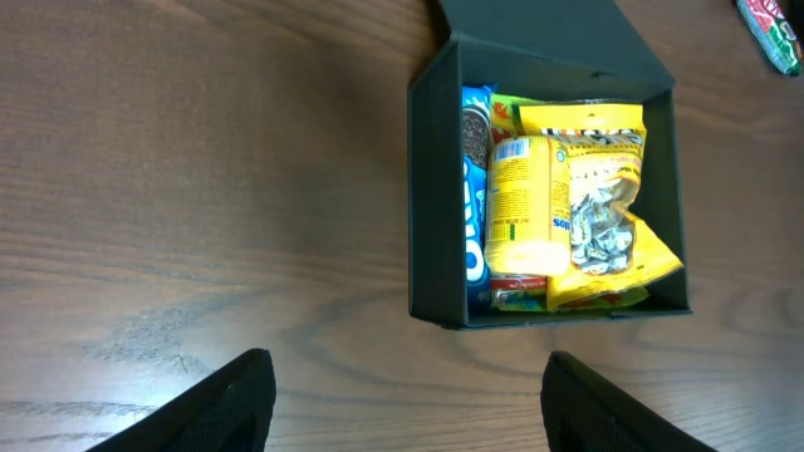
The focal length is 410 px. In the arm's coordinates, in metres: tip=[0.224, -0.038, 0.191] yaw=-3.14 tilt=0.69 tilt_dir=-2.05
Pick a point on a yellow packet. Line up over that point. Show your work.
Yellow packet: at (623, 258)
Going straight down, the gripper lands at: (299, 313)
Gap right in the picture ~ 0.232 m
Gap up in the picture ~ 0.042 m
Picture right, in the arm's axes = (cos(yaw), sin(yaw)) = (cos(-3.14), sin(-3.14)) = (-1.000, -0.002)
Picture up, in the arm's axes = (-sin(yaw), cos(yaw)) = (0.002, -1.000)
Move = gap right * picture right + gap up * picture up = 0.232 * (-1.000, -0.002) + 0.042 * (0.002, -1.000) = (-0.232, -0.042) m
Target = tip + move = (0.224, -0.038) + (-0.232, -0.042) = (-0.008, -0.080) m
Distance to move = sqrt((-0.232)**2 + (-0.042)**2) = 0.236 m
Lined up before the move (within 0.02 m)? 0.236 >= 0.02, so no
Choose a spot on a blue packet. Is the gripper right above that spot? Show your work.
Blue packet: at (475, 123)
Going straight down, the gripper lands at: (299, 313)
Gap right in the picture ~ 0.112 m
Gap up in the picture ~ 0.136 m
Picture right, in the arm's axes = (cos(yaw), sin(yaw)) = (cos(-3.14), sin(-3.14)) = (-1.000, -0.002)
Picture up, in the arm's axes = (-sin(yaw), cos(yaw)) = (0.002, -1.000)
Move = gap right * picture right + gap up * picture up = 0.112 * (-1.000, -0.002) + 0.136 * (0.002, -1.000) = (-0.112, -0.136) m
Target = tip + move = (0.224, -0.038) + (-0.112, -0.136) = (0.112, -0.174) m
Distance to move = sqrt((-0.112)**2 + (-0.136)**2) = 0.176 m
Lined up (within 0.02 m)? 0.176 >= 0.02, so no
